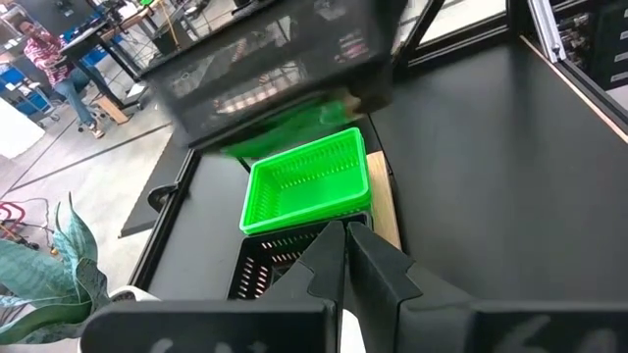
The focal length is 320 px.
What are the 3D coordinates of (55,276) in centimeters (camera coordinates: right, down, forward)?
(-32.3, 11.9, 38.8)

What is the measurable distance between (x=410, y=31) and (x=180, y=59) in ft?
1.722

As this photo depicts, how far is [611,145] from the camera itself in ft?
1.179

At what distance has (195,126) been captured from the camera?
179 mm

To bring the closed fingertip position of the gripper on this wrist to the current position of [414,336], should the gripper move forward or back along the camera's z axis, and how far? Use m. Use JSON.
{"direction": "back", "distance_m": 0.058}

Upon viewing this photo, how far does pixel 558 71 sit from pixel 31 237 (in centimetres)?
373.3

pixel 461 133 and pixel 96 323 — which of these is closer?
pixel 96 323

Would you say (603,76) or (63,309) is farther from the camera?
(603,76)

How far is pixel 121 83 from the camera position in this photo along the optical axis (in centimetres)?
407.4

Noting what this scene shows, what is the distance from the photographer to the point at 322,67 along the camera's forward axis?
0.162 metres

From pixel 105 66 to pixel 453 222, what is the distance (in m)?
4.828

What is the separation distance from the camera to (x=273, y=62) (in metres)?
0.165

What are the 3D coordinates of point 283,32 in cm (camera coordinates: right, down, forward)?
(-1.7, -7.4, 16.0)

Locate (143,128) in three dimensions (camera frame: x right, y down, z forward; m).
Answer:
(-1.850, -0.541, 3.376)

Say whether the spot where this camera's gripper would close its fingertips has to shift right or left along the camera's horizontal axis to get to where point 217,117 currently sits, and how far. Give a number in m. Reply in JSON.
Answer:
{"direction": "left", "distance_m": 0.065}

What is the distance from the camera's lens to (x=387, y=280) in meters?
0.065

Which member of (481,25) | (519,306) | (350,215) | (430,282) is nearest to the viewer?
(519,306)

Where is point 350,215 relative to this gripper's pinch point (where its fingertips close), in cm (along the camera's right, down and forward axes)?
(2.5, 1.8, 22.4)

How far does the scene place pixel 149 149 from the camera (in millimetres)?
2964

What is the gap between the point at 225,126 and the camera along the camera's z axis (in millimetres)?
177

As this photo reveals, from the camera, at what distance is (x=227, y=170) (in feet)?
2.195

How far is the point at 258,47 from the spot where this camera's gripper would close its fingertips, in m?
0.110

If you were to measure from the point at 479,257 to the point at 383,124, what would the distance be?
284mm

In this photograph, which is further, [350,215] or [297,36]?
[350,215]

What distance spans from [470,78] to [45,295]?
67.8 centimetres

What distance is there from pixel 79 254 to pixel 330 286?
42.3cm

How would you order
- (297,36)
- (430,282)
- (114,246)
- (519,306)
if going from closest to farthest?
(519,306), (430,282), (297,36), (114,246)
